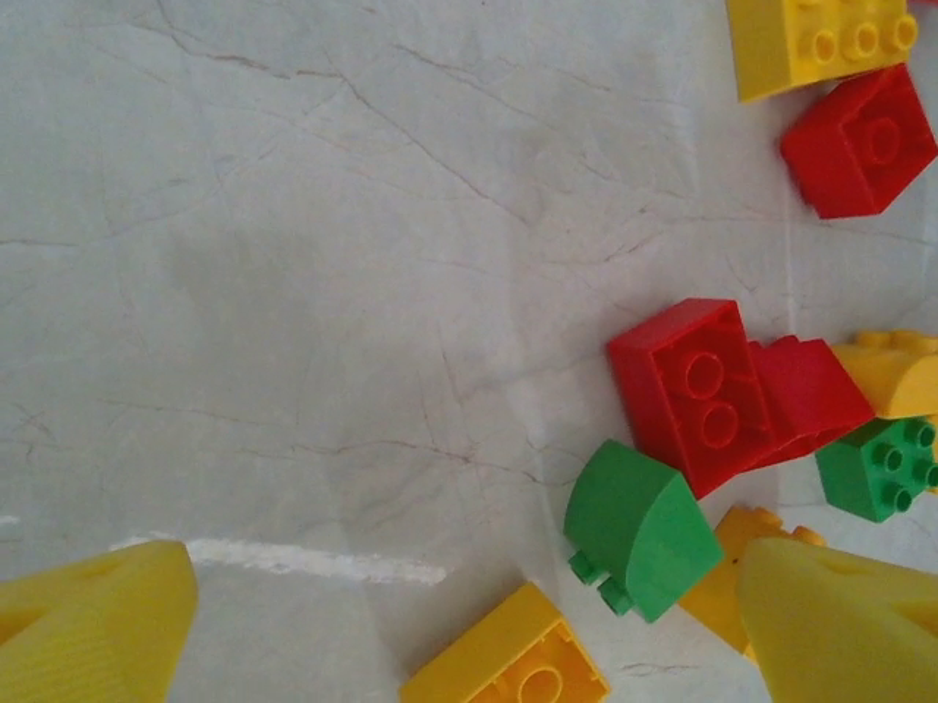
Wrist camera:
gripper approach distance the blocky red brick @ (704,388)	7.0 centimetres
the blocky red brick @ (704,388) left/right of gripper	right
